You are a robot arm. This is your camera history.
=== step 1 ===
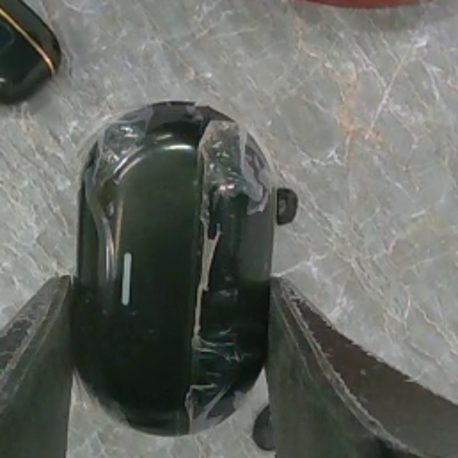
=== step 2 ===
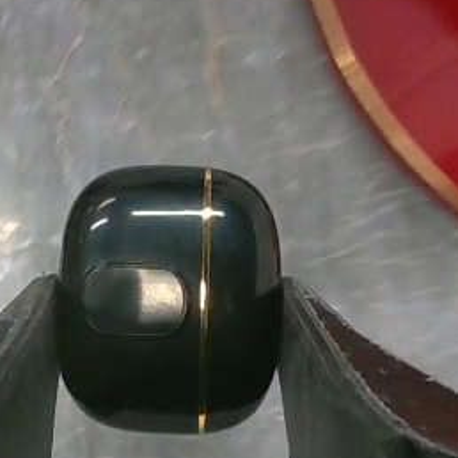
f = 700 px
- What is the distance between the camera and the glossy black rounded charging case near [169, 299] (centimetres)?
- about 12.8 centimetres
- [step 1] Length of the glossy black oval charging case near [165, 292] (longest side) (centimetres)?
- about 6.5 centimetres
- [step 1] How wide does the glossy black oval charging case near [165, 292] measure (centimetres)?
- about 3.8 centimetres
